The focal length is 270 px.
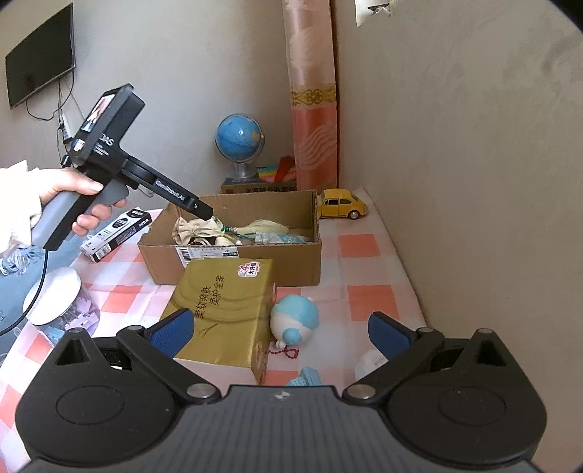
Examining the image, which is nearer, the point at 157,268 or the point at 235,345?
the point at 235,345

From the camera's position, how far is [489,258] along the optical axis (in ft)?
0.529

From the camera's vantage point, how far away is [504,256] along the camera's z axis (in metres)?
0.143

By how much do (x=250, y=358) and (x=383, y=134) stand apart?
0.394 meters

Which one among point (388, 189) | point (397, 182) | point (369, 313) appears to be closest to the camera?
point (369, 313)

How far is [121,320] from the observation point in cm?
29.8

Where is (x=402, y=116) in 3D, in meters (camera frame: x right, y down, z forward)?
(0.163, -0.180, 0.311)

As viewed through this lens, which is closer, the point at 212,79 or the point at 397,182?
the point at 397,182

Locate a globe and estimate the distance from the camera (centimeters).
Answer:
[239,140], 103.4 centimeters

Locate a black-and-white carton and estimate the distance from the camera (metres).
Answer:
(117, 235), 0.443 metres

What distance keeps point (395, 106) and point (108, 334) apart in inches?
19.39

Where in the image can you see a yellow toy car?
(341, 207)

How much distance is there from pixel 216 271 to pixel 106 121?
0.593ft

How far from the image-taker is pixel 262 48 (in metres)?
0.971

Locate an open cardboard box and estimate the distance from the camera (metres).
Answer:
(285, 265), 0.305 metres

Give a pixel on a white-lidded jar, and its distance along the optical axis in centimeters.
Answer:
[58,302], 23.7 centimeters

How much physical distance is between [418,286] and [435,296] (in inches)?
1.73

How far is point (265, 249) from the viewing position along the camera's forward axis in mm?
293

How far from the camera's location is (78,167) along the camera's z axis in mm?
205

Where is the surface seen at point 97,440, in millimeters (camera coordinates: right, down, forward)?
(-34, 35, 32)

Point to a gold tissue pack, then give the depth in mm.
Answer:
[226, 306], 229 mm

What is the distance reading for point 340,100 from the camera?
747 millimetres

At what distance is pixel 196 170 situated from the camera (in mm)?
1322
